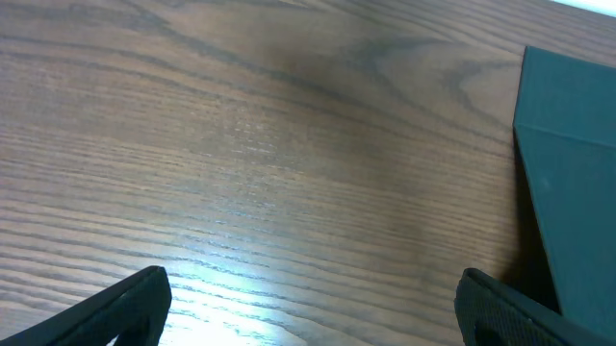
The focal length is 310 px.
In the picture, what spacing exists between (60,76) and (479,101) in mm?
362

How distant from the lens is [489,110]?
29.0 cm

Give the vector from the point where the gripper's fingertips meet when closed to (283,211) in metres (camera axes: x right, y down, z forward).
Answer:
(-0.022, -0.001, 0.170)

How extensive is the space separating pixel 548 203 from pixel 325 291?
0.648 ft

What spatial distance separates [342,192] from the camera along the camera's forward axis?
0.27 metres

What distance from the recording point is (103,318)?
0.07 m

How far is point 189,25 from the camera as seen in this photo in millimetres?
262

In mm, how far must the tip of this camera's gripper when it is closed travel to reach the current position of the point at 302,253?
174

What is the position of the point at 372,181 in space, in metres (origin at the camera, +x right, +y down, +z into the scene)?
(0.055, 0.007, 0.275)

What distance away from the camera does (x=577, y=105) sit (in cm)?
29.9

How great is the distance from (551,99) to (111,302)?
0.37 meters

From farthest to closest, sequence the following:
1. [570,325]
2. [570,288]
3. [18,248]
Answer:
[18,248] → [570,288] → [570,325]

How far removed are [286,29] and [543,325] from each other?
270 millimetres

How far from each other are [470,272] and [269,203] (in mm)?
192

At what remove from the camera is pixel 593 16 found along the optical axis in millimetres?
306

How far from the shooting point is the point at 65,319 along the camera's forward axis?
6.2cm

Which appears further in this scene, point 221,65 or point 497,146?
point 497,146

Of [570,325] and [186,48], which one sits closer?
[570,325]

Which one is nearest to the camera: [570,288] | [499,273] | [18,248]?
[570,288]

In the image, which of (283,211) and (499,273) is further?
(499,273)

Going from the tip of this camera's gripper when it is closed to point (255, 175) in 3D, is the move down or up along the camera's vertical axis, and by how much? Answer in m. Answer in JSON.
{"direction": "up", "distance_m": 0.032}

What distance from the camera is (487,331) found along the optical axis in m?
0.08

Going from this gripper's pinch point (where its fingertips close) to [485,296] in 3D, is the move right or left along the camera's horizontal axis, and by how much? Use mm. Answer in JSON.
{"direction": "right", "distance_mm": 46}

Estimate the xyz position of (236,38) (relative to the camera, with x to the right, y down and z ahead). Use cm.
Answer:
(-6.3, -11.5, 26.6)

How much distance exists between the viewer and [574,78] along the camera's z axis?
0.986 ft

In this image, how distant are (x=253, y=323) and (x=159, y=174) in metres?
0.15

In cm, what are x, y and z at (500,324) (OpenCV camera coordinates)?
(4.6, 3.6, 7.4)
